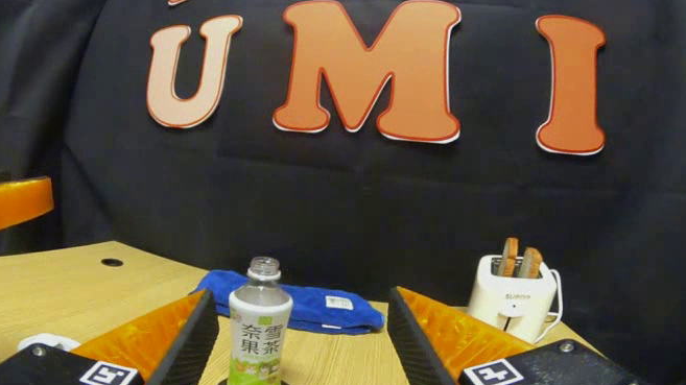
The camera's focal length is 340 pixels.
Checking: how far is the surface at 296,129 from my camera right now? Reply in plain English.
The depth is 58.3 cm.
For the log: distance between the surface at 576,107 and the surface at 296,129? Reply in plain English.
Around 51.0 cm, point to point.
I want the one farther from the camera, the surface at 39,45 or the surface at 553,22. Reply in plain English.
The surface at 39,45 is further.
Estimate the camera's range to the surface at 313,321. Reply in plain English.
The surface at 313,321 sits about 51.0 cm away.
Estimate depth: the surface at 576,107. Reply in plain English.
45.3 cm or so.
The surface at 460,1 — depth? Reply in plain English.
Estimated at 49.0 cm.
